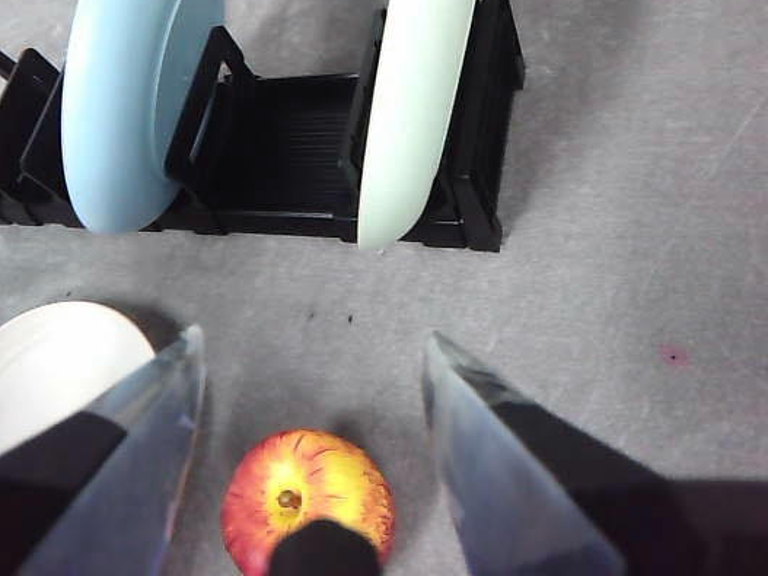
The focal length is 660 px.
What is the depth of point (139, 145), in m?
0.327
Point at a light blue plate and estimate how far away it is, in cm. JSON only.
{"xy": [136, 73], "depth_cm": 30.1}
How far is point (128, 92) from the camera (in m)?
0.300
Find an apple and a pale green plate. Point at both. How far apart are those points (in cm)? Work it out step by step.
Apple: at (305, 499), depth ≈ 27.6 cm
Pale green plate: at (426, 50), depth ≈ 22.2 cm
Gap in the image plane ≈ 17.9 cm
Depth gap = 27.6 - 22.2 = 5.4 cm
Straight-line distance = sqrt(gap in the image plane^2 + depth gap^2) = sqrt(17.9^2 + 5.4^2) = 18.7 cm
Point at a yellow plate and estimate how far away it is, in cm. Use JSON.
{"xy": [26, 378], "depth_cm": 43.9}
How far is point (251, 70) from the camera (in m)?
0.493
